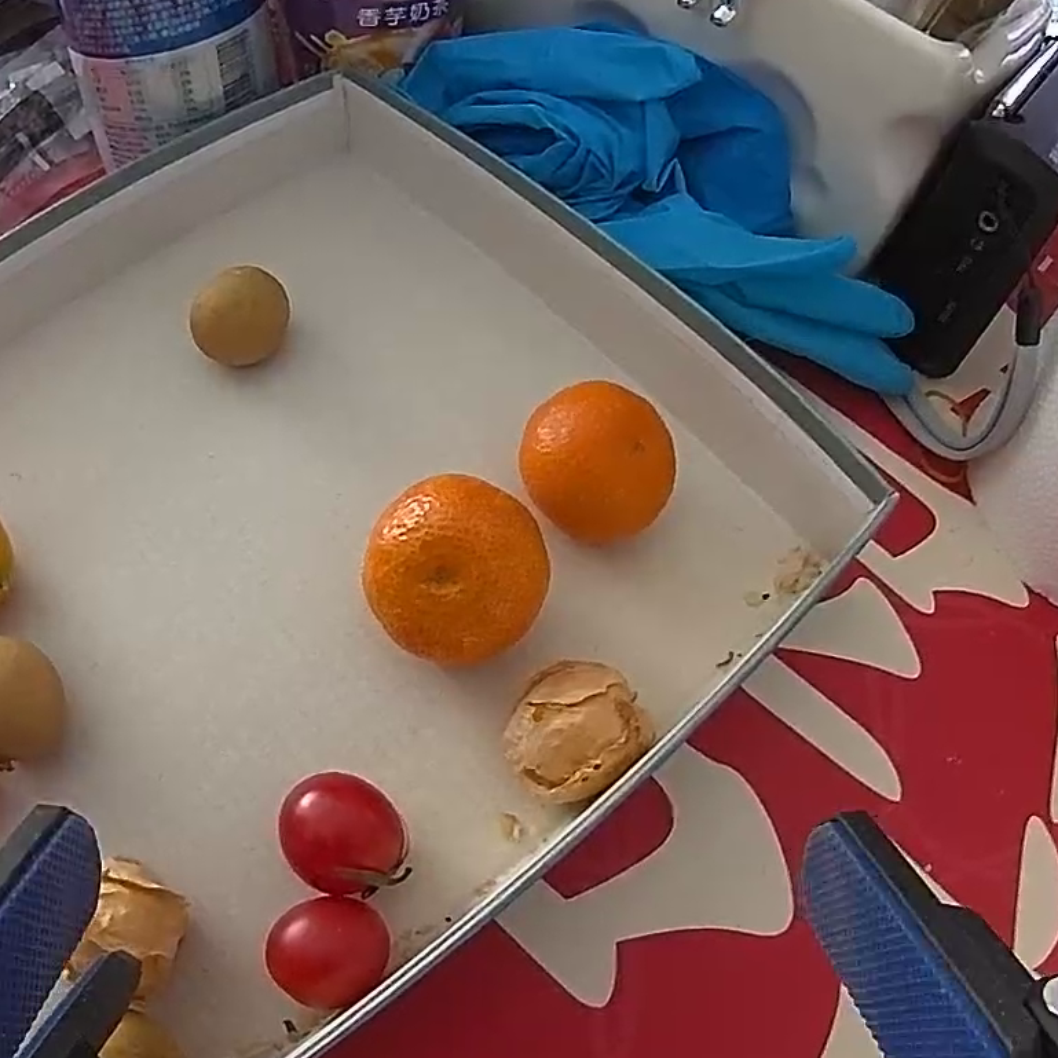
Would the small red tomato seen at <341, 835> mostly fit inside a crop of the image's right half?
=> no
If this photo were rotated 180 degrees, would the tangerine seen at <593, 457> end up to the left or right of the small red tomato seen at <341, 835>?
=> left
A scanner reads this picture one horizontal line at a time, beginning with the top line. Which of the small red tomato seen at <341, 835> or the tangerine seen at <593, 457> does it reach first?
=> the tangerine
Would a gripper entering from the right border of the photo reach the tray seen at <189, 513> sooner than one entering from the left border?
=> no
